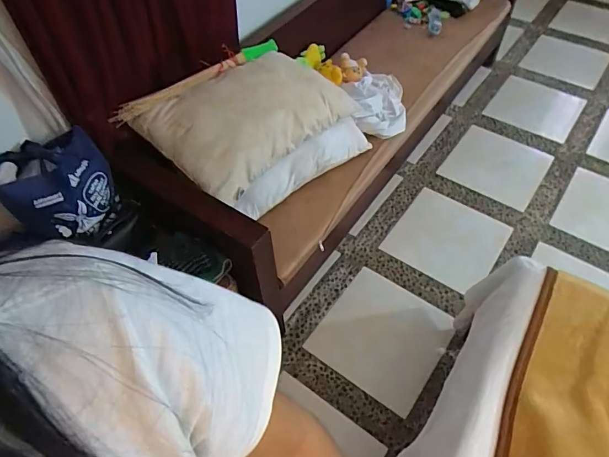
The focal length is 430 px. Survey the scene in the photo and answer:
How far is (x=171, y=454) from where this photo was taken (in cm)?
20.9

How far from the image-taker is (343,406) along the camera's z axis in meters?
1.387

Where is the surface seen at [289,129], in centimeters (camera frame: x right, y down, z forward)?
(-4.6, -29.8, 131.3)

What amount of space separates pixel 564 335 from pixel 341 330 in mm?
758

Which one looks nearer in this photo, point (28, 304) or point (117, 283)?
point (28, 304)

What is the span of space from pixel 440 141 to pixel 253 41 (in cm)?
98.9

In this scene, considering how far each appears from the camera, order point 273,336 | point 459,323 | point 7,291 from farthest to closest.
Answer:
1. point 459,323
2. point 273,336
3. point 7,291

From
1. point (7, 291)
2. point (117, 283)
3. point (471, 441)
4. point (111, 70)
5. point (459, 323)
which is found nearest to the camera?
point (7, 291)

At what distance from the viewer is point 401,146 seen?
167.1cm

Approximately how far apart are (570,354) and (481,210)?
101.9 cm

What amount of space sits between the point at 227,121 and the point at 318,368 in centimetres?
85.6

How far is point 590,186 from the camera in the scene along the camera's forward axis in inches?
73.86

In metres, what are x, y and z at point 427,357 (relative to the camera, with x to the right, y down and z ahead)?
(0.405, 0.426, 1.429)

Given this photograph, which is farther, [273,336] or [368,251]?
[368,251]

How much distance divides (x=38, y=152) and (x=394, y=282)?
3.986ft

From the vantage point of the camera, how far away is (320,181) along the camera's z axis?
1487 millimetres

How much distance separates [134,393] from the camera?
0.193 meters

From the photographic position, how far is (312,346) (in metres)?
1.512

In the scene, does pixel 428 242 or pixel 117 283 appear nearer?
pixel 117 283

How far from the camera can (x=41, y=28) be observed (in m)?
1.065

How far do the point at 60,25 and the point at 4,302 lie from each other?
1165mm

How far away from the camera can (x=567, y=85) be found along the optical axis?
2446 mm

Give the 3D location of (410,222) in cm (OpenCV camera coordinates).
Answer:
(46.3, -2.8, 188.9)
